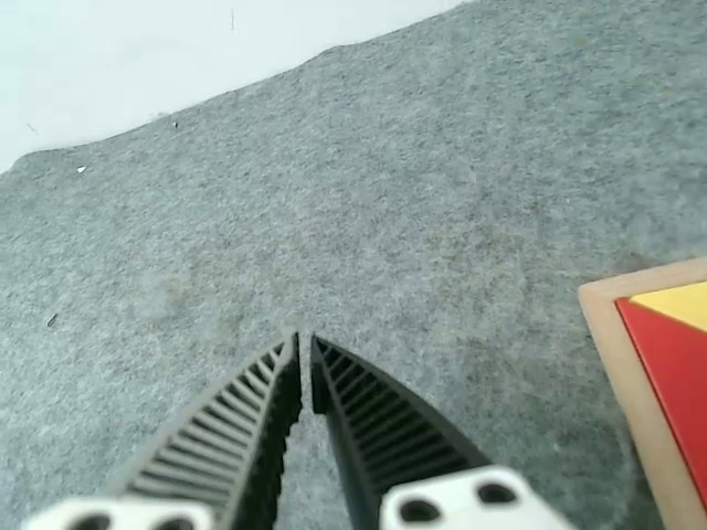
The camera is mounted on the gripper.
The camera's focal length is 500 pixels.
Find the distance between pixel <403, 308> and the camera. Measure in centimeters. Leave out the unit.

22

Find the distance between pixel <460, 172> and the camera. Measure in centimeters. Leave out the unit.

26

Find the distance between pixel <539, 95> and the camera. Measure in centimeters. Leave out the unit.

27

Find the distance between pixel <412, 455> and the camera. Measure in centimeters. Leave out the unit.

9

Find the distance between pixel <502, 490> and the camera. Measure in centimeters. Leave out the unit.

8

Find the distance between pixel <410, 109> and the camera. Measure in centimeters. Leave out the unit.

29

